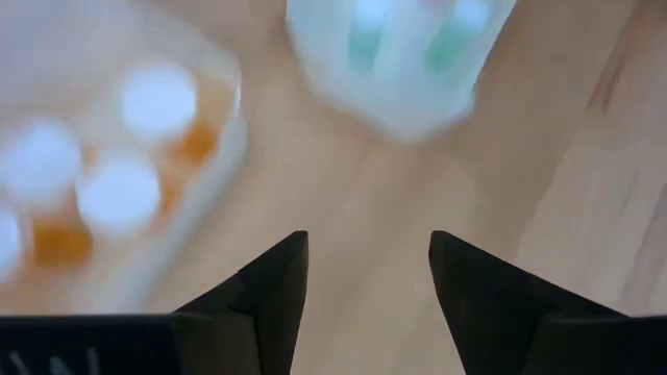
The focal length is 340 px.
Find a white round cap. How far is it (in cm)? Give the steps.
Pixel: (119, 193)
Edge pixels: (77, 194), (159, 194)
Apparent span = 159 − 77 = 82 px
Real span ≈ 4.6 cm
Distance = focal length × real span / apparent span = 340 × 4.6 / 82 = 19.1 cm
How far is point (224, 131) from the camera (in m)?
0.217
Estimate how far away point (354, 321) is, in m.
0.261
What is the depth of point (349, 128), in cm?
29.5
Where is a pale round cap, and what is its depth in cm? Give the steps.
Pixel: (40, 154)
Edge pixels: (7, 189), (72, 134)
Apparent span = √((72 − 7)² + (189 − 134)²) = 85 px
Real span ≈ 4.6 cm
Distance = focal length × real span / apparent span = 340 × 4.6 / 85 = 18.4 cm
